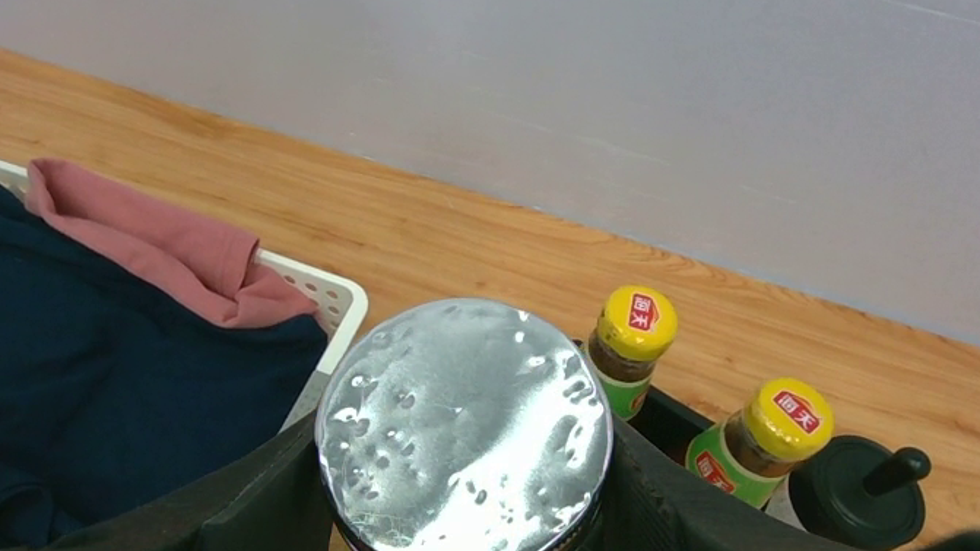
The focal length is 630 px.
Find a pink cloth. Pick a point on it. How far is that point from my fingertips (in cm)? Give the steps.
Where the fingertips would meet: at (465, 425), depth: about 14.9 cm
Pink cloth: at (157, 237), depth: about 38.9 cm
Ahead = object depth - fingertip depth = 38.9 - 14.9 = 24.0 cm
Right of the fingertips: about -20.2 cm
Down from the fingertips: about -8.5 cm
Distance = sqrt(ahead^2 + right^2 + down^2) = sqrt(24.0^2 + (-20.2)^2 + (-8.5)^2) = 32.5 cm
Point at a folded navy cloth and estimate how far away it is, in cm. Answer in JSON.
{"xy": [53, 363], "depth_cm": 36.1}
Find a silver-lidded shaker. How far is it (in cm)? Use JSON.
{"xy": [462, 412], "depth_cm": 11.8}
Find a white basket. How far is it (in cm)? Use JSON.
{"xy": [346, 295], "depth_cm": 39.0}
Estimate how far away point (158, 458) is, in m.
0.346
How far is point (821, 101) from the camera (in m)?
0.414
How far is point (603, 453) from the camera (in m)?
0.115
